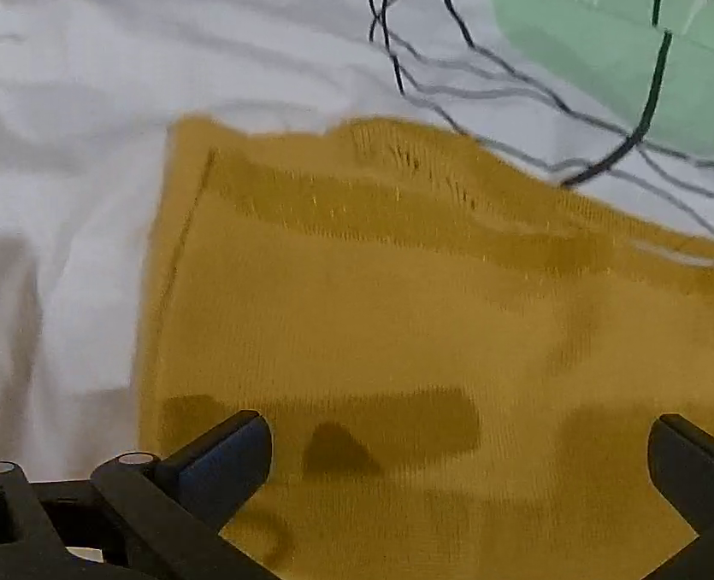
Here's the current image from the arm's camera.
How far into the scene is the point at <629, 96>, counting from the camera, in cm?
29.9 cm.
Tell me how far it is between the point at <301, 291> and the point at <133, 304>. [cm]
5.4 cm.
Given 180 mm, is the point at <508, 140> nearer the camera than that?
No.
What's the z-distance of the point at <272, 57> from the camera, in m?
0.255 m.
